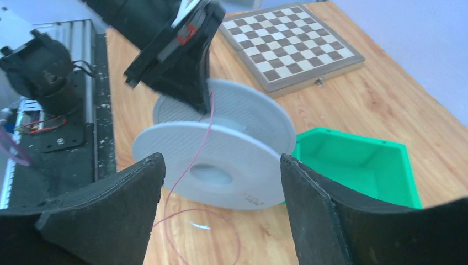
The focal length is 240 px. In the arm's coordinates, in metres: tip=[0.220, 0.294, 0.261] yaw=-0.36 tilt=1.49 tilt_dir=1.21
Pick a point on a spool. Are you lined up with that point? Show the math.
Spool: pixel (231, 179)
Spot straight below the gripper: (213, 239)
Offset right in the picture ≈ 0.017 m
Offset up in the picture ≈ 0.047 m
Picture right, in the arm's axes = (cos(yaw), sin(yaw)) = (cos(-0.36), sin(-0.36)) = (0.936, -0.352)
Picture up, in the arm's axes = (-sin(yaw), cos(yaw)) = (0.352, 0.936)
Move = offset right × picture right + offset up × picture up = 0.017 × (0.936, -0.352) + 0.047 × (0.352, 0.936) = (0.032, 0.038) m
Goal = tip + move = (0.220, 0.294) + (0.032, 0.038) = (0.252, 0.332) m
Length of the move = √(0.032² + 0.038²) = 0.050 m
Lined up (within 0.02 m)? 0.050 ≥ 0.02, so no
